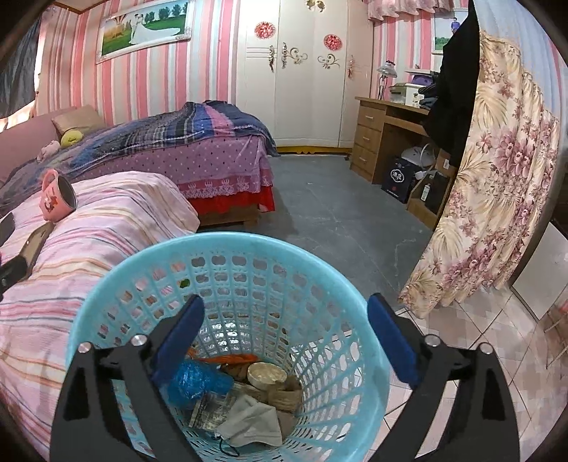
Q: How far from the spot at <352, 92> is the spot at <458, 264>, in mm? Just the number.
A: 2355
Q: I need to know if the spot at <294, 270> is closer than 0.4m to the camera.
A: Yes
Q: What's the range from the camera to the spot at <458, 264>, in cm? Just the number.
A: 46.8
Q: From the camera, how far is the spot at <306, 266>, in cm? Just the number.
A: 20.2
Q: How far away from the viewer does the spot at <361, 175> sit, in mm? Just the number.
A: 1869
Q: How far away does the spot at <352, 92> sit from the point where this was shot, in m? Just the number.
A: 2.060
